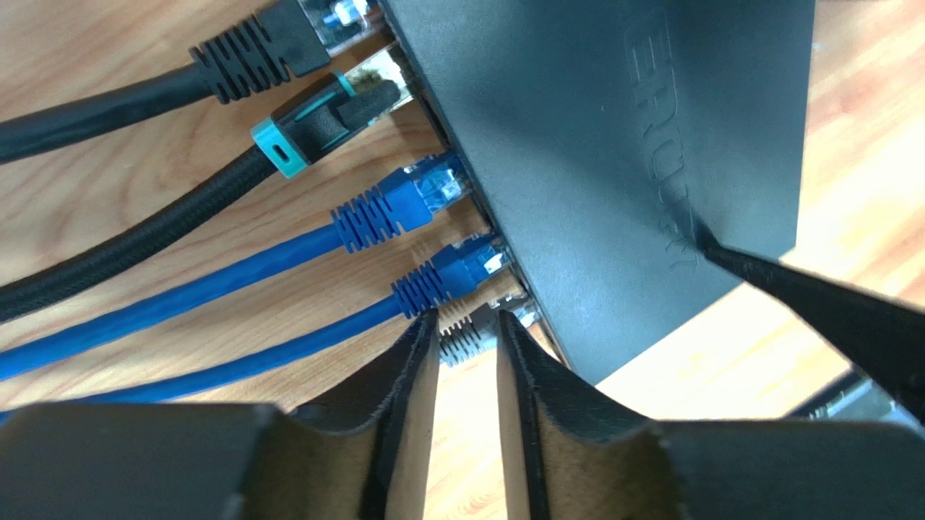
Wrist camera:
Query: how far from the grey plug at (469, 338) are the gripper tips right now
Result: 0.5 centimetres.
